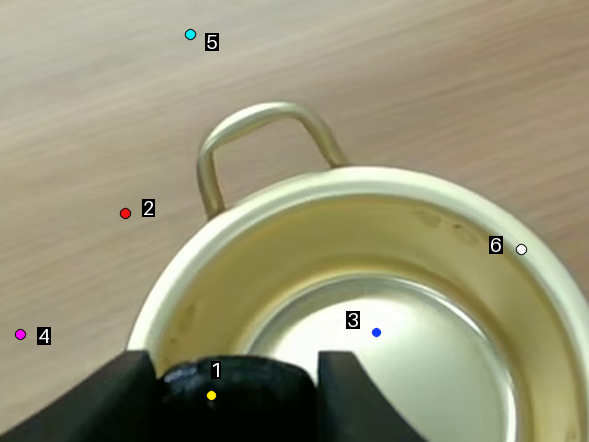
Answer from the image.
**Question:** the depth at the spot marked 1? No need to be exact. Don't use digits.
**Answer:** Eleven centimetres

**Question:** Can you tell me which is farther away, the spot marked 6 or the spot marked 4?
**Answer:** The spot marked 4

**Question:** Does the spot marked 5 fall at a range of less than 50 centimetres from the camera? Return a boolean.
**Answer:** True

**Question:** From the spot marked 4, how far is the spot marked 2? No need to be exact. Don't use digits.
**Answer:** Eight centimetres

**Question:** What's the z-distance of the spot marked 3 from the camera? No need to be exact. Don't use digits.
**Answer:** Thirty centimetres

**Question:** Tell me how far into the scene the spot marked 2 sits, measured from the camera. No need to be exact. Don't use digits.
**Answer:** Thirty-five centimetres

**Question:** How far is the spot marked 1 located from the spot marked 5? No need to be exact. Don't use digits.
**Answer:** Thirty-one centimetres

